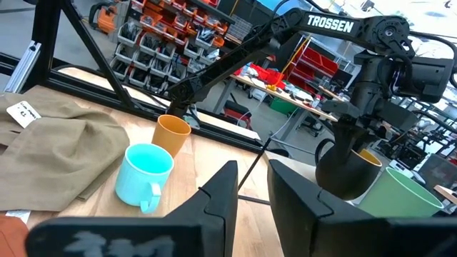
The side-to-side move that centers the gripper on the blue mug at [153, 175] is 13.5 cm to the left.
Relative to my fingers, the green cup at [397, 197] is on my right.
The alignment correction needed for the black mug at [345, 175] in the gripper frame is 21.2 cm to the right and 18.3 cm down.
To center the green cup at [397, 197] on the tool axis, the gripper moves 23.6 cm to the right and 15.5 cm down.
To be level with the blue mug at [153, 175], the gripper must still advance 22.7 cm.
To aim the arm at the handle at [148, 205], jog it 14.5 cm to the left and 19.5 cm down.
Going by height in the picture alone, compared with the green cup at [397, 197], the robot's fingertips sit higher.
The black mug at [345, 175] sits 40.0 cm from the gripper's fingertips.
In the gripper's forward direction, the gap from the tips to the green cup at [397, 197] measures 18.2 cm.
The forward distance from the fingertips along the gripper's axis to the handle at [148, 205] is 21.2 cm.
